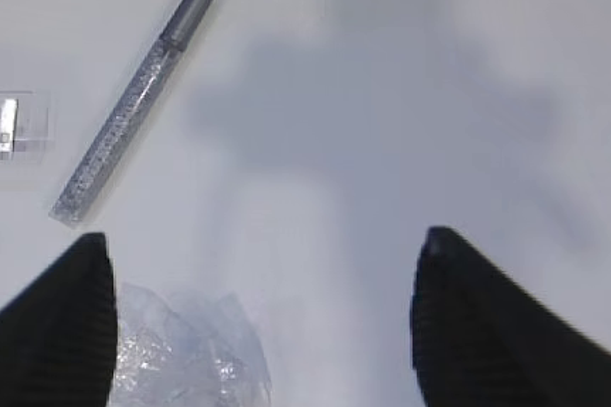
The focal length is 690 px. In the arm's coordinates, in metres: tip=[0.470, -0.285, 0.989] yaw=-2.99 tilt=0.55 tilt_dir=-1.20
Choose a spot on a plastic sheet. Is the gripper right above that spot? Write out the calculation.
Plastic sheet: pixel (186, 377)
Spot straight below the gripper: (307, 206)
Error right in the image: about -0.055 m
Error up in the image: about -0.075 m
Image right, in the arm's axes = (cos(yaw), sin(yaw)) = (cos(-2.99), sin(-2.99)) = (-0.989, -0.151)
Image up, in the arm's axes = (-sin(yaw), cos(yaw)) = (0.151, -0.989)
Move = error right * image right + error up * image up = -0.055 * (-0.989, -0.151) + (-0.075) * (0.151, -0.989) = (0.043, 0.082) m
Target = tip + move = (0.470, -0.285) + (0.043, 0.082) = (0.513, -0.203) m
Distance to move = sqrt(0.043^2 + 0.082^2) = 0.093 m
Lined up (within 0.02 m)? 0.093 >= 0.02, so no
